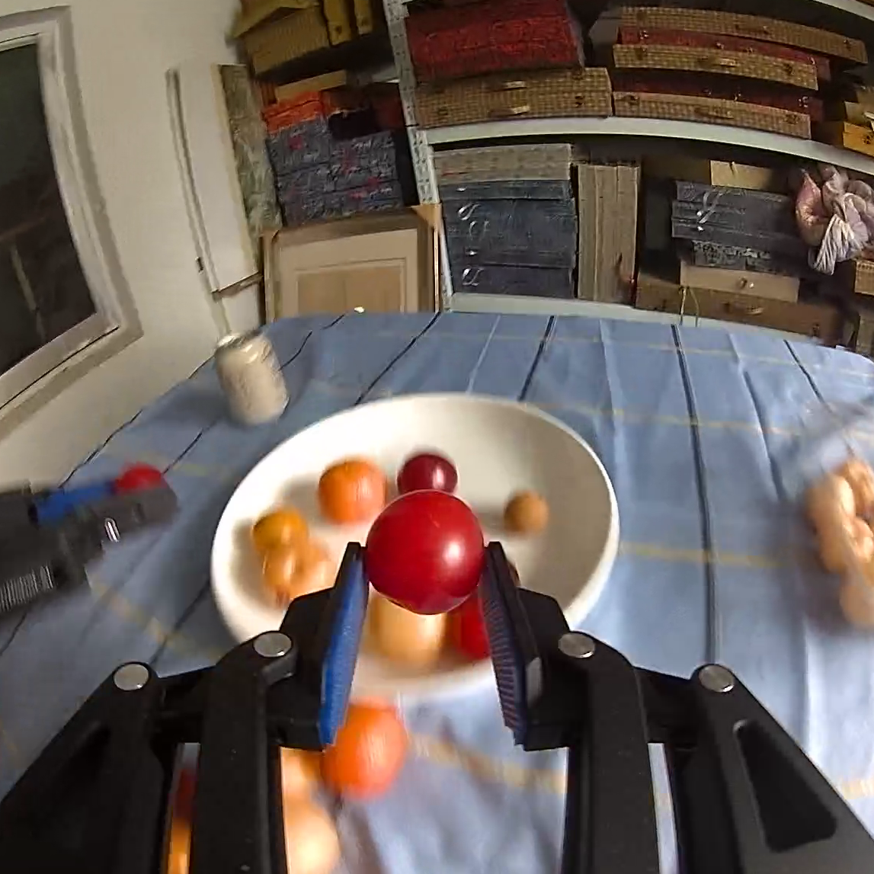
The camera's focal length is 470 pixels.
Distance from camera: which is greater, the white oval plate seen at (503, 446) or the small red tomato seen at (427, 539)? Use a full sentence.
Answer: Between the white oval plate seen at (503, 446) and the small red tomato seen at (427, 539), the greater distance from the camera belongs to the white oval plate.
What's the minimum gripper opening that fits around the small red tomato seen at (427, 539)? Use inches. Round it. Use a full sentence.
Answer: The breadth of the small red tomato seen at (427, 539) is about 1 inch.
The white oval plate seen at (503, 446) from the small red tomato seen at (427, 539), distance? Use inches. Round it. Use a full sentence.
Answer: The direct distance between the white oval plate seen at (503, 446) and the small red tomato seen at (427, 539) works out to 10 inches.
